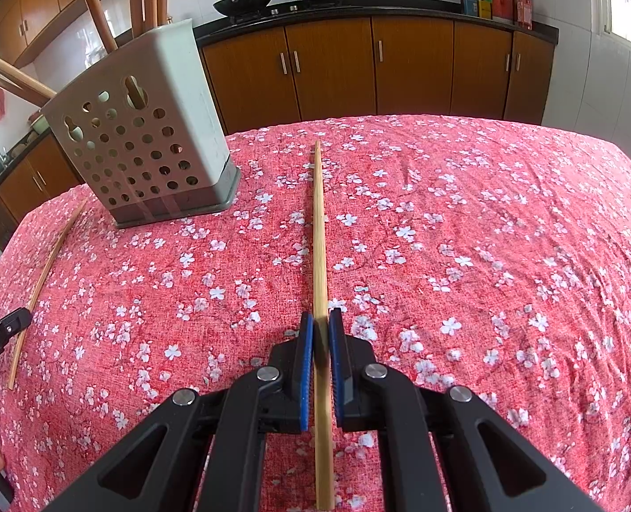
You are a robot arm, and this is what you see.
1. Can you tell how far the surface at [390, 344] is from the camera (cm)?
12.1 cm.
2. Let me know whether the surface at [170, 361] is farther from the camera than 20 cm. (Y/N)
N.
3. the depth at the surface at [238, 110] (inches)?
45.7 in.
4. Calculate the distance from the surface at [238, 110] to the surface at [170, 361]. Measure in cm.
131.9 cm.
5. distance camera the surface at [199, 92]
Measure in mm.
151 mm.
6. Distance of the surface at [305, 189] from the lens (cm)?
20.5 cm.
